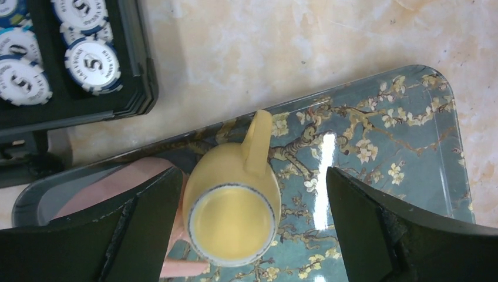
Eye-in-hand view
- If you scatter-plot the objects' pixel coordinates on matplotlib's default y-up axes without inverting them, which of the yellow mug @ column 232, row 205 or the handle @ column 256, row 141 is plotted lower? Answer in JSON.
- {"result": "the handle"}
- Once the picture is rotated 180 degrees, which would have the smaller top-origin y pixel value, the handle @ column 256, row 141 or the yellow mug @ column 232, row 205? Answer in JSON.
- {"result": "the yellow mug"}
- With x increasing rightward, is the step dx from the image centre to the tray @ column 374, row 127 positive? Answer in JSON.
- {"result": "yes"}
